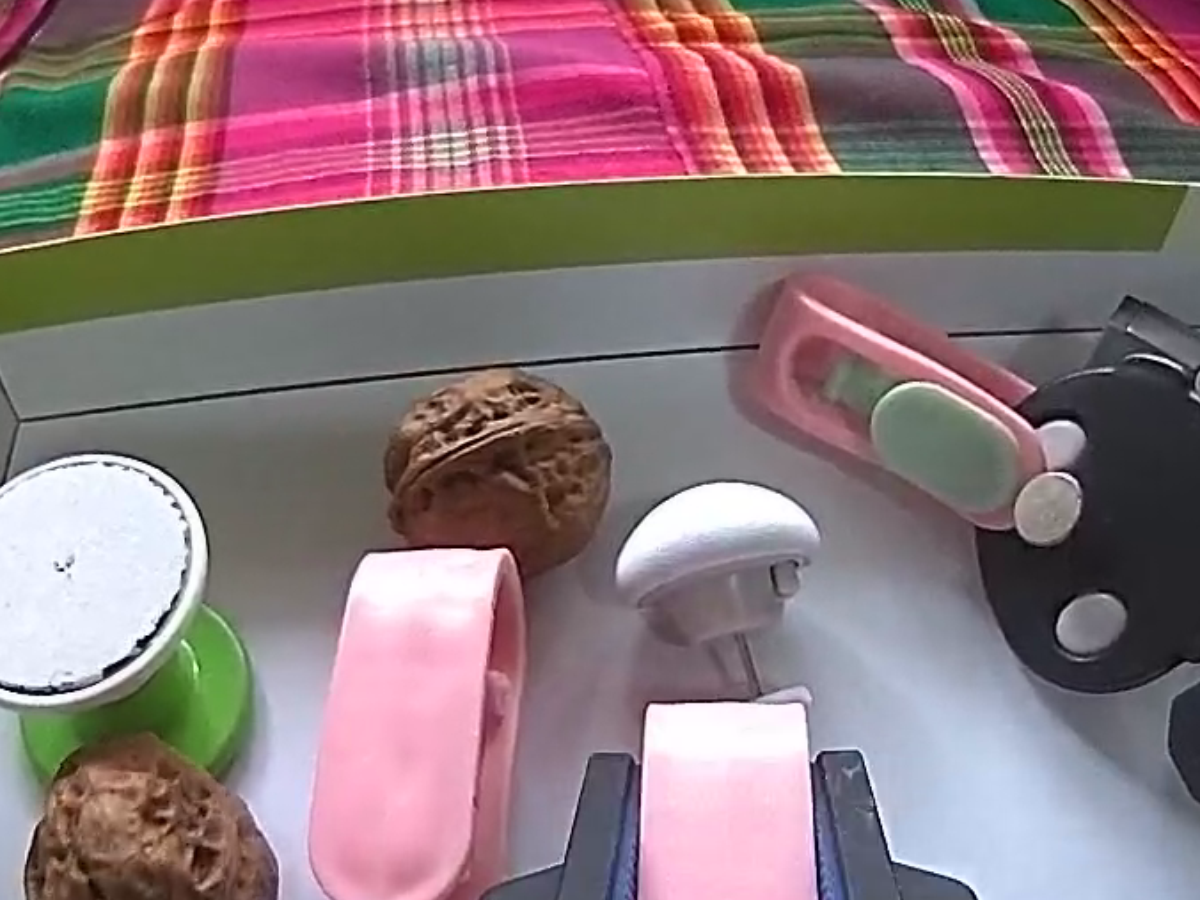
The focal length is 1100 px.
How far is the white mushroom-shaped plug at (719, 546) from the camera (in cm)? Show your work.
True size ~ 2.2 cm
Edge pixels: (684, 645), (743, 483)
Size in the image = sqrt((743 - 684)**2 + (645 - 483)**2) = 172 px
Depth = focal length * true size / size in the image = 1100 * 2.2 / 172 = 14.1 cm
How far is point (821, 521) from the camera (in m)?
0.16
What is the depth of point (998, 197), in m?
0.17
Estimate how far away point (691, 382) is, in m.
0.17
